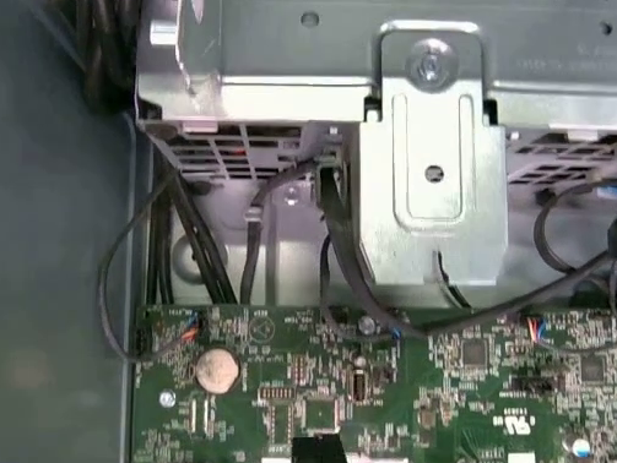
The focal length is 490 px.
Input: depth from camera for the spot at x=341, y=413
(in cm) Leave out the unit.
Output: 22.7
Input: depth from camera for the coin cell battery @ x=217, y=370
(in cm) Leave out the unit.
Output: 22.1
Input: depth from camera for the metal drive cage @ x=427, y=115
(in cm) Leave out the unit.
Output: 16.3
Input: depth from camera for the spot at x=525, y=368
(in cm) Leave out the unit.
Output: 23.4
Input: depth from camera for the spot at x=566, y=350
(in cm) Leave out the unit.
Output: 23.6
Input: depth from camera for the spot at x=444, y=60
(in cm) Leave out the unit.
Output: 16.5
